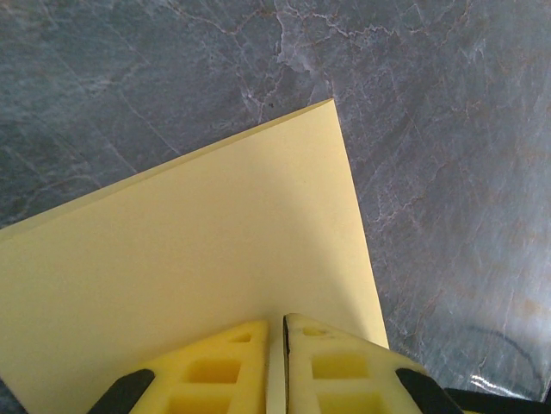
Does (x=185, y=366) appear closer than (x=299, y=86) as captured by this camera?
Yes

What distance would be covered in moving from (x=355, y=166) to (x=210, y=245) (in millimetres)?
63

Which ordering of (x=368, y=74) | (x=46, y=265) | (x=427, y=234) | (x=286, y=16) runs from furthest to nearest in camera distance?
1. (x=427, y=234)
2. (x=368, y=74)
3. (x=286, y=16)
4. (x=46, y=265)

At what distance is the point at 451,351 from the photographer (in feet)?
0.607

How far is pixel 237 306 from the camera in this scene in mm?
88

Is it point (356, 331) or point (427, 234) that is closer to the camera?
point (356, 331)

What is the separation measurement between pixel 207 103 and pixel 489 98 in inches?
7.49

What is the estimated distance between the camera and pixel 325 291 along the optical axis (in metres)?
0.111

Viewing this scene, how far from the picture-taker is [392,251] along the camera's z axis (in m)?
0.139

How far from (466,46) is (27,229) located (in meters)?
0.204

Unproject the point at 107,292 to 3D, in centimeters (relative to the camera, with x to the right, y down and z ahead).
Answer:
(-3.3, 1.7, 6.8)

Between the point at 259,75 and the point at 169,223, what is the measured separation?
0.046 m

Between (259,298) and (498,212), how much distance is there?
20.1 cm

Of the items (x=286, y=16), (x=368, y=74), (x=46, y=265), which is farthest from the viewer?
(x=368, y=74)

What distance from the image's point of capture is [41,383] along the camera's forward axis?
62mm

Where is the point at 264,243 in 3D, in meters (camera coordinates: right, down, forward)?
(-0.002, 0.010, 0.093)

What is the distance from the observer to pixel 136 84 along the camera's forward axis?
7.1 cm

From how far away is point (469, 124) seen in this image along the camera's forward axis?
182 mm

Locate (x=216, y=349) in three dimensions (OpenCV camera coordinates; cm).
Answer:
(-1.1, 2.9, 6.9)

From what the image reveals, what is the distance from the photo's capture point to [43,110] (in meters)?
0.061

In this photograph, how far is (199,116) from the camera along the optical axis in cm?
8.0

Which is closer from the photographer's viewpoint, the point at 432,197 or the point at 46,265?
the point at 46,265

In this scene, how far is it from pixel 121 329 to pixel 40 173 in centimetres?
3.5
